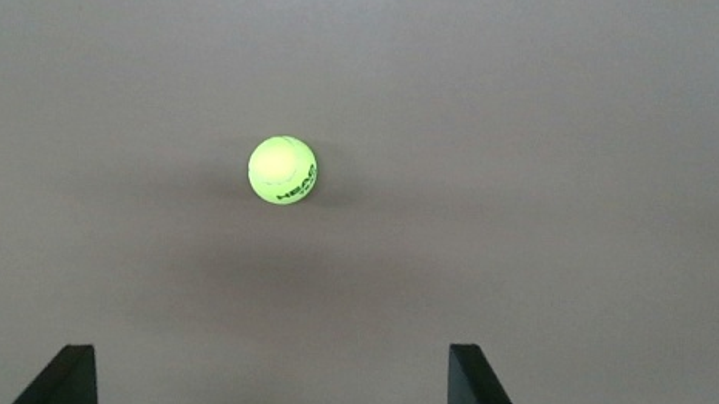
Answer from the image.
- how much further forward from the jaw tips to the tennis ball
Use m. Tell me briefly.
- 0.398 m in the pointing direction.
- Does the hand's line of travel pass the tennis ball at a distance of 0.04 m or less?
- Yes
